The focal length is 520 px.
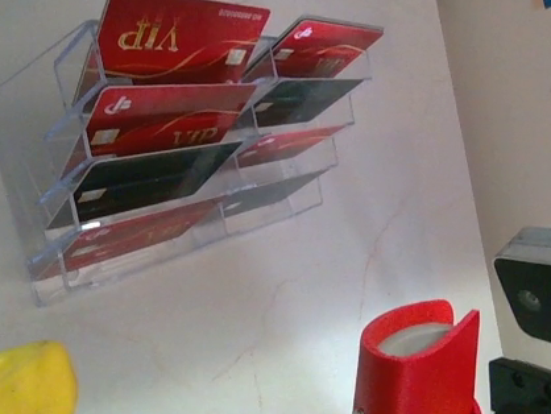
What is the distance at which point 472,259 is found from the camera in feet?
2.113

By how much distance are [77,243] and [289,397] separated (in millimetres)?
202

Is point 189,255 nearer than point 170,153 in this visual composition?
No

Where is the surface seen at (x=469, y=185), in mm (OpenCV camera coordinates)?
(263, -29, 681)

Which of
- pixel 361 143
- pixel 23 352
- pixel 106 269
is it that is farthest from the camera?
pixel 361 143

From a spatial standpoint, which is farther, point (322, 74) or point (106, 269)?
point (322, 74)

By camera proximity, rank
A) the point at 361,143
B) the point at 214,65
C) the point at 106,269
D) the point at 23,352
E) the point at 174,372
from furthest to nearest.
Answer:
the point at 361,143, the point at 174,372, the point at 106,269, the point at 214,65, the point at 23,352

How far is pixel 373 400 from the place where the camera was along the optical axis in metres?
0.112

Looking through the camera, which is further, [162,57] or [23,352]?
[162,57]

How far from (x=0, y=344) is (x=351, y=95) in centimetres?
36.0

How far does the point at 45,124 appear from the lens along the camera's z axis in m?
0.272

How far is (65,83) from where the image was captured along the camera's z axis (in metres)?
0.283

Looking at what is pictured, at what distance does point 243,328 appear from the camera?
346 millimetres

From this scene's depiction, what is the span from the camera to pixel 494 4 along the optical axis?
0.741 meters

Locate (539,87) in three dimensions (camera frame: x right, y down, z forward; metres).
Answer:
(0.379, -0.171, 0.703)

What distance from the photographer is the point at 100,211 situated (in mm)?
254

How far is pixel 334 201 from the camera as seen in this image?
1.458 feet

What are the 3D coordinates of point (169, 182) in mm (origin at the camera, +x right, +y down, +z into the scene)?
(-53, -13, 267)

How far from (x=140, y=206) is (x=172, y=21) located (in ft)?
0.342

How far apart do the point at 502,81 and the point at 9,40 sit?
675mm

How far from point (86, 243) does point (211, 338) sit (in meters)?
0.118

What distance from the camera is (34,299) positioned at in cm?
25.5

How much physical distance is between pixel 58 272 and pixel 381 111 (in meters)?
0.372
